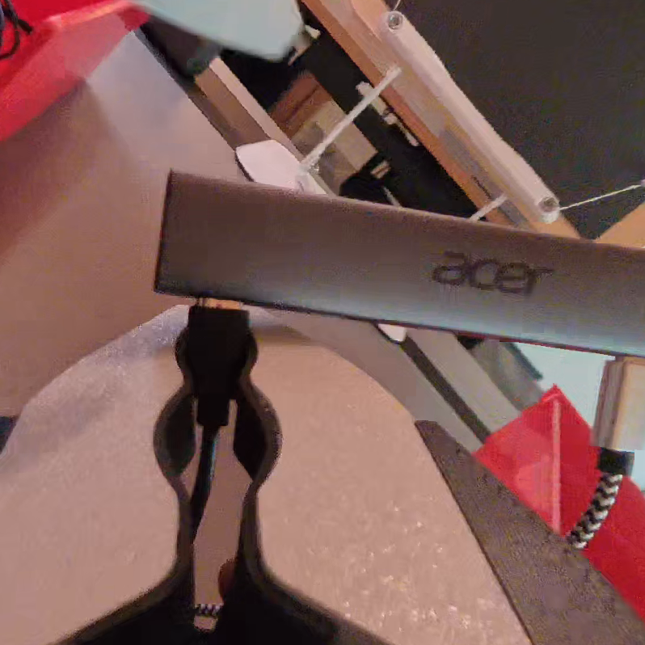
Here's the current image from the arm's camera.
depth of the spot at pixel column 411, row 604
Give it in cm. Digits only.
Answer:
7.1
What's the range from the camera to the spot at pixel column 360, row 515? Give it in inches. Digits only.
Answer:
3.2
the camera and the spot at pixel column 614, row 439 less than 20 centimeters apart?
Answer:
yes
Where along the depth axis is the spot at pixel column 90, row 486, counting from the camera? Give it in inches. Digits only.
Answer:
3.1
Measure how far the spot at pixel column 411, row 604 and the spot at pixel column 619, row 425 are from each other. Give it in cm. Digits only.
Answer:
8.3
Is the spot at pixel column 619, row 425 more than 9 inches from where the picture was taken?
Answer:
no
